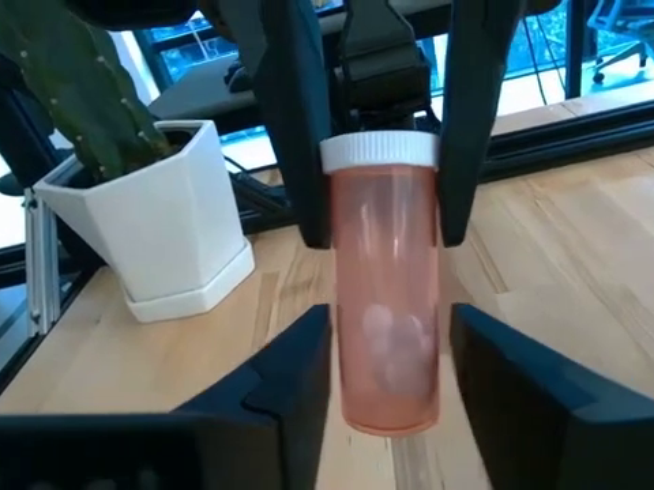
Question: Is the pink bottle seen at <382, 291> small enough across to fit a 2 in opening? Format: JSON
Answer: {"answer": true}

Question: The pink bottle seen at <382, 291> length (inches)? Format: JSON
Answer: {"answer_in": 2.6}

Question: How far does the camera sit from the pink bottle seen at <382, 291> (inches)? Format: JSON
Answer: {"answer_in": 3.7}

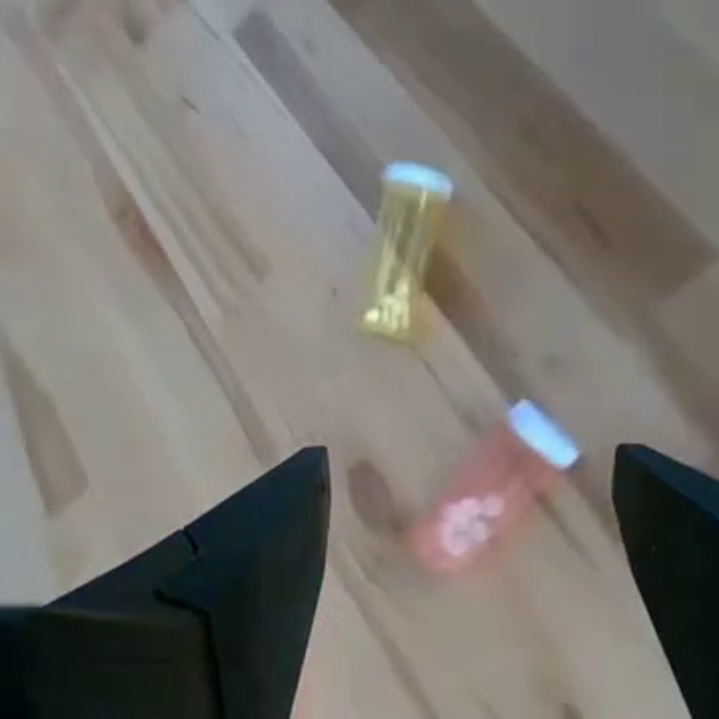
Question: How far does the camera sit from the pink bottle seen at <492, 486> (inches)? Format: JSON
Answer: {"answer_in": 9.2}

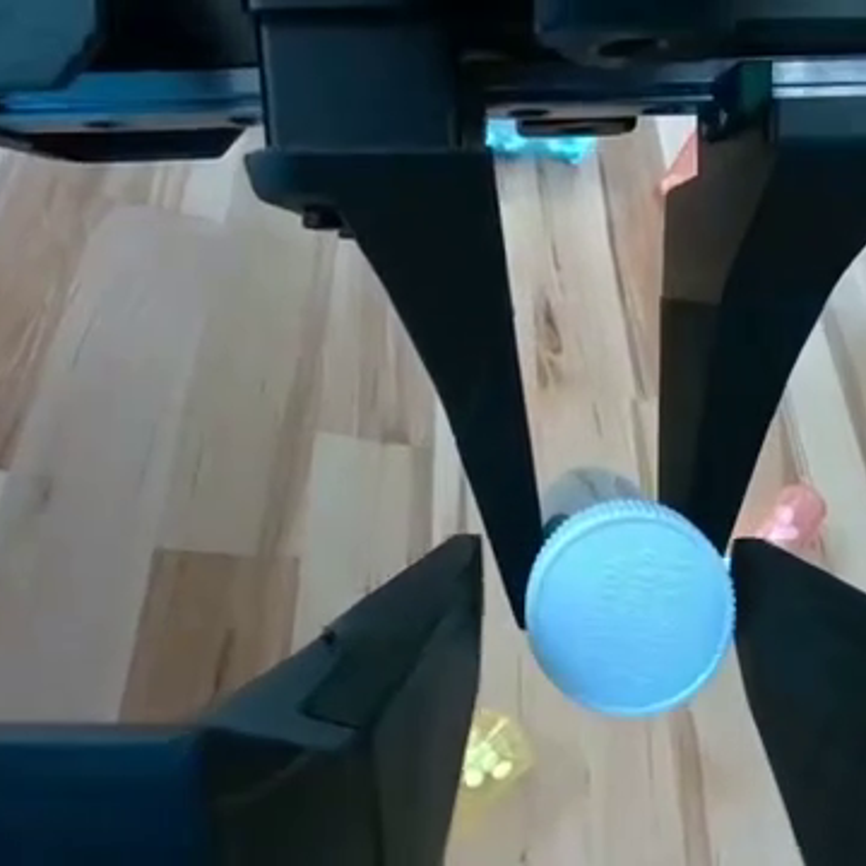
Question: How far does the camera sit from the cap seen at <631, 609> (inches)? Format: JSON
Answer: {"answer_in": 3.8}

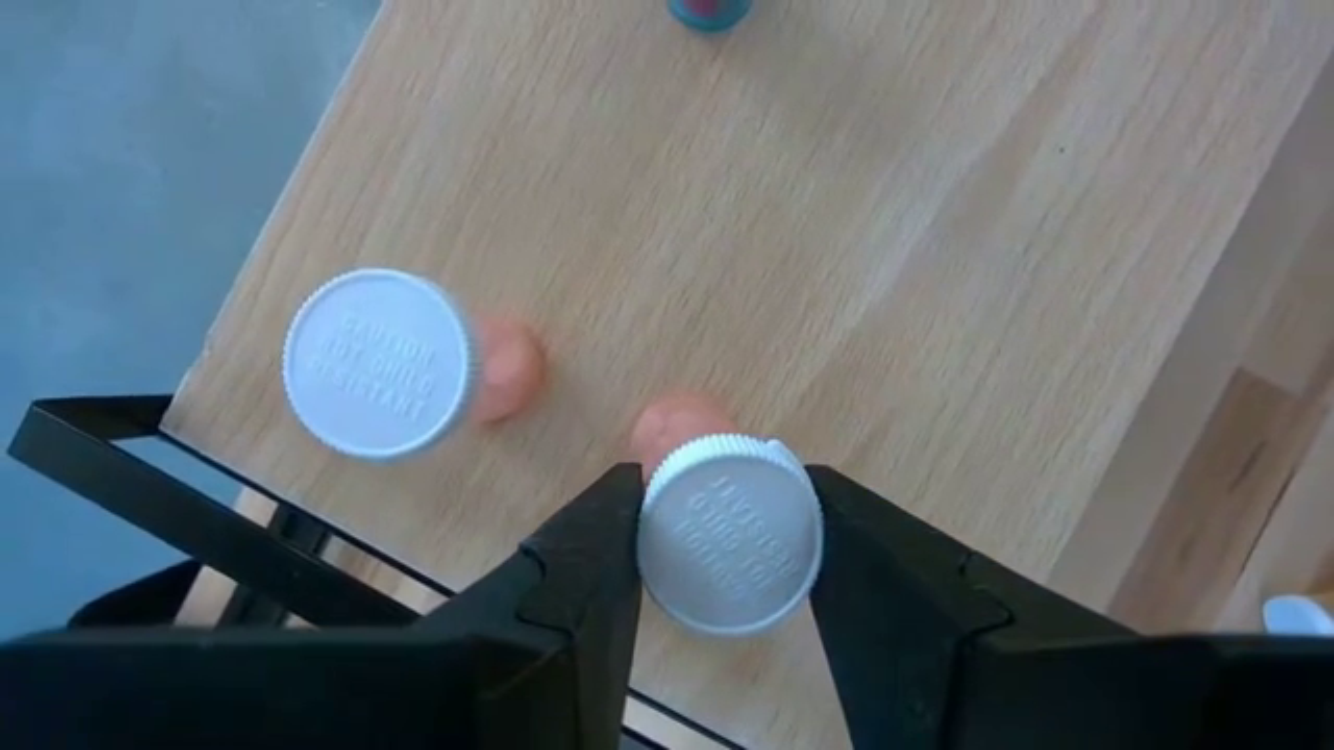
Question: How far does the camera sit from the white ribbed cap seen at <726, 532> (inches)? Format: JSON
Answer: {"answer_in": 3.4}

